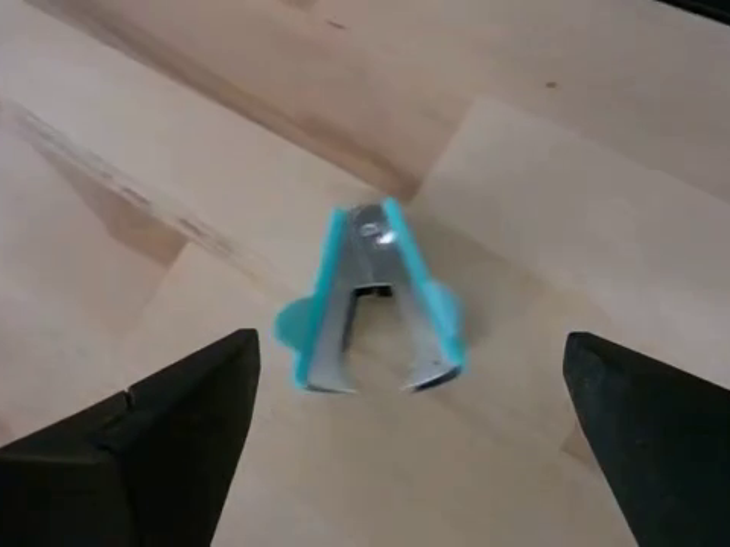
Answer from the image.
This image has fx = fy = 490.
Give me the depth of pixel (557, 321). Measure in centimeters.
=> around 13.9 centimeters
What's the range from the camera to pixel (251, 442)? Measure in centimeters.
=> around 14.5 centimeters
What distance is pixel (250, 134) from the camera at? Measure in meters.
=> around 0.171 meters
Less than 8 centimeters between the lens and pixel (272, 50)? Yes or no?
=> no
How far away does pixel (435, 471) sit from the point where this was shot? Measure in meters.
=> around 0.134 meters
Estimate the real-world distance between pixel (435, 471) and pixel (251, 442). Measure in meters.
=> around 0.054 meters
